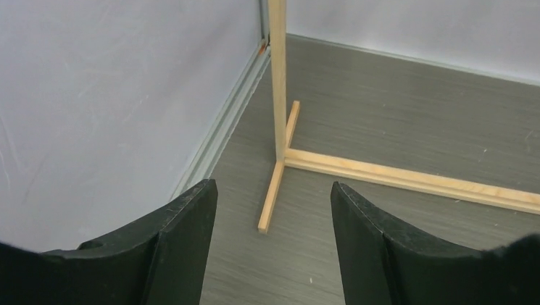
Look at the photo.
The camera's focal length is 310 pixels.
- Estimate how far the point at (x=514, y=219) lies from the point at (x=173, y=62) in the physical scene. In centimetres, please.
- 60.0 centimeters
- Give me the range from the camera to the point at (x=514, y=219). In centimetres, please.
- 49.7 centimeters
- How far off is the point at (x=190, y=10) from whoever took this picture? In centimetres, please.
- 48.9 centimeters
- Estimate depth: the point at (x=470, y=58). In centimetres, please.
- 68.7 centimeters
